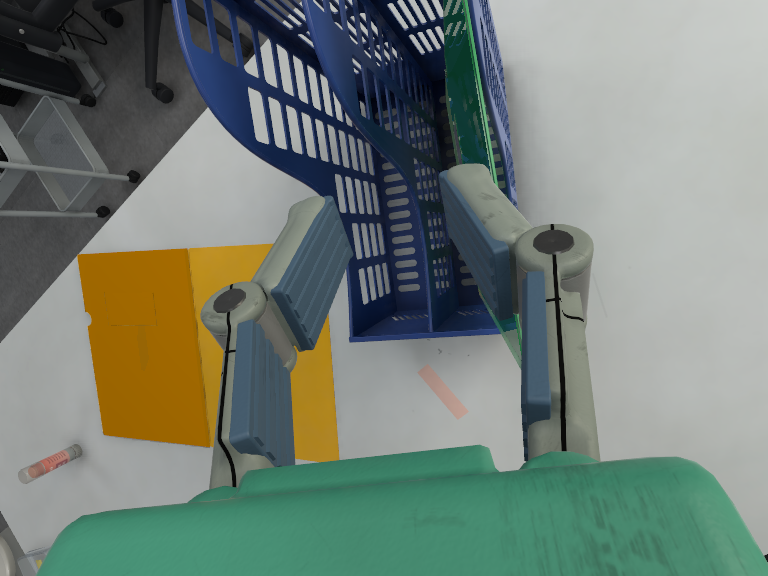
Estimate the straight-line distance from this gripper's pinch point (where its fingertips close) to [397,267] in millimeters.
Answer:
410

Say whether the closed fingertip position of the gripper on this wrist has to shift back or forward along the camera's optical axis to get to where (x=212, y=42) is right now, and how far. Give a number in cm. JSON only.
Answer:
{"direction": "forward", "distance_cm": 13.8}

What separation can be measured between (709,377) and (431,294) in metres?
0.303

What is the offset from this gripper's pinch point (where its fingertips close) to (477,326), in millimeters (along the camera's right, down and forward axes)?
(82, 51, 265)

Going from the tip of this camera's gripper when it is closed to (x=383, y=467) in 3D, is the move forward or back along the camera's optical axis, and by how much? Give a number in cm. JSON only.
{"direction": "back", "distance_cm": 7.5}

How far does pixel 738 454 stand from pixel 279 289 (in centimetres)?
54.2

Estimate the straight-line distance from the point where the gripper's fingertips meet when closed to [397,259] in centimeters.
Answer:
40.7

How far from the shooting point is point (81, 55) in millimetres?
1560

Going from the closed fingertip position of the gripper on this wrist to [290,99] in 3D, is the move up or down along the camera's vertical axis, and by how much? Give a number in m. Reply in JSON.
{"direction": "up", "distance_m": 0.134}

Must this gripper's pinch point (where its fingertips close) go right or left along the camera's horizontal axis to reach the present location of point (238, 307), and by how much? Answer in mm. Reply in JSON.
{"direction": "left", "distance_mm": 35}

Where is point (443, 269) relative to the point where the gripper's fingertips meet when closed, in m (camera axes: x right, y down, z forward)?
(0.059, -0.003, 0.327)

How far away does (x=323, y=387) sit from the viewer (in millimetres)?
594

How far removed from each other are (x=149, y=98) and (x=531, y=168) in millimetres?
1565

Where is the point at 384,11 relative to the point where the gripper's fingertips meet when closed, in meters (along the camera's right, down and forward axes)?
(-0.002, -0.193, 0.202)

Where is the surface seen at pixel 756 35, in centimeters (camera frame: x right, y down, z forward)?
(33.7, -22.8, 39.2)

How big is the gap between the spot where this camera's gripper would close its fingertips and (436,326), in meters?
0.284

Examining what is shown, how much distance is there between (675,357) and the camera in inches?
17.67

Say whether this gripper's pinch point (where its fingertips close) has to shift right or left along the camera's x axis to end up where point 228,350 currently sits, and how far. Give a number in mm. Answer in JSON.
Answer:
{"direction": "left", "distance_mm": 34}

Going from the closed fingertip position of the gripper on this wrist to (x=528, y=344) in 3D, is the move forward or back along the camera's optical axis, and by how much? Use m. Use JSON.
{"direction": "back", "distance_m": 0.054}

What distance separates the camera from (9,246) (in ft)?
6.261
